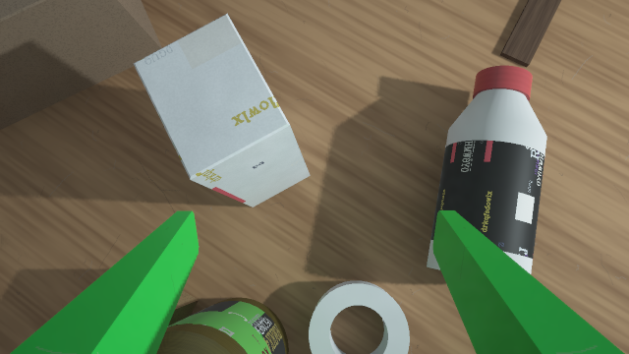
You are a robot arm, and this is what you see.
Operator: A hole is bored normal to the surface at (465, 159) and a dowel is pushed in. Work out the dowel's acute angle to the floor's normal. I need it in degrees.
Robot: 49
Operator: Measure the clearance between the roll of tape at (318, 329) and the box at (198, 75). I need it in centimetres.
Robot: 6.7
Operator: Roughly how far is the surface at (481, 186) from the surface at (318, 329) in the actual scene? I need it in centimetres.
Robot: 11.5
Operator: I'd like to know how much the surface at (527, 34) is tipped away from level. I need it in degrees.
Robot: 0
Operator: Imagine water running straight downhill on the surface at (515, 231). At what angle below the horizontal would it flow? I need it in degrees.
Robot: 17
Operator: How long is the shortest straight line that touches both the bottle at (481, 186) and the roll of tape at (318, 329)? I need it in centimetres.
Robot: 2.5
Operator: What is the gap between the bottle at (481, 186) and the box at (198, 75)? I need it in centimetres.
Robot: 7.6
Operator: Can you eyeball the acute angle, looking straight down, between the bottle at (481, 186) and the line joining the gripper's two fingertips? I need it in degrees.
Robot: 78
